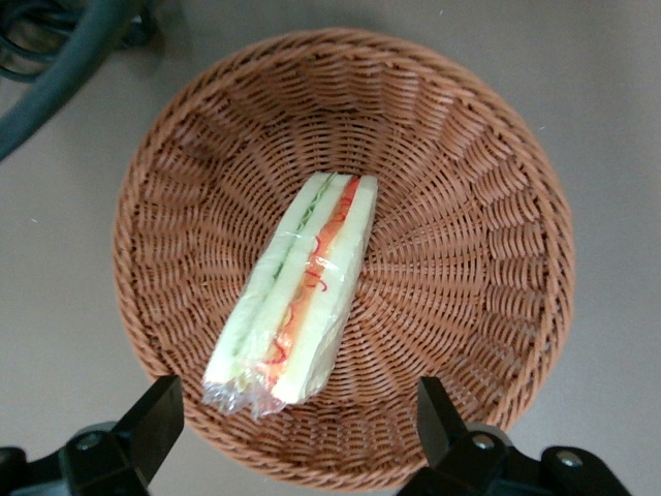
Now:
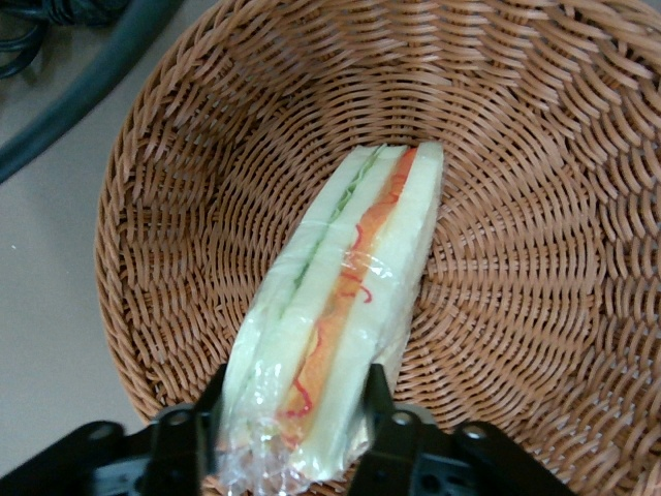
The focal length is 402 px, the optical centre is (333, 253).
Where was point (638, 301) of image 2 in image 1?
[503, 302]
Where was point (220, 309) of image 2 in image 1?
[205, 285]
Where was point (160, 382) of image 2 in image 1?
[156, 337]
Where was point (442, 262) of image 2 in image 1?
[373, 264]
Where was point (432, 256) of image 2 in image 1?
[366, 259]
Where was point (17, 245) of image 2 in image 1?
[37, 219]
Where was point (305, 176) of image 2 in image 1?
[278, 189]
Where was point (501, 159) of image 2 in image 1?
[421, 193]
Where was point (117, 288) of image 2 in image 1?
[128, 264]
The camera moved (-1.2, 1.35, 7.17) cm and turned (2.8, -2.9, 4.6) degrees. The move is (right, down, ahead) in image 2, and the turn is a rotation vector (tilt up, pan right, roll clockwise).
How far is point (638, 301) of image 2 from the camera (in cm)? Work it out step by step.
Match in image 1: (503, 302)
Lens distortion: small
Corrected for the turn = (503, 302) rotated by (-2.8, 2.9, -4.6) degrees = (533, 308)
Parallax in x = 533 - 638 = -105 px
Pixels from centre = 533 - 333 = 200 px
Depth = (focal length * move right - pixels from centre * move ahead) / parallax = (402 * (-1.2) - 200 * 7.17) / (-105) = (-482.4 - 1434) / (-105) = -1916.4 / (-105) = 18.3 cm
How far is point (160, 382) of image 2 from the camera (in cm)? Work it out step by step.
Match in image 1: (156, 337)
Lens distortion: small
Corrected for the turn = (156, 337) rotated by (-2.8, 2.9, -4.6) degrees = (186, 369)
Parallax in x = 186 - 160 = 26 px
Pixels from centre = 186 - 333 = -147 px
Depth = (focal length * move right - pixels from centre * move ahead) / parallax = (402 * (-1.2) - (-147) * 7.17) / 26 = (-482.4 - (-1053.99)) / 26 = 571.59 / 26 = 22.0 cm
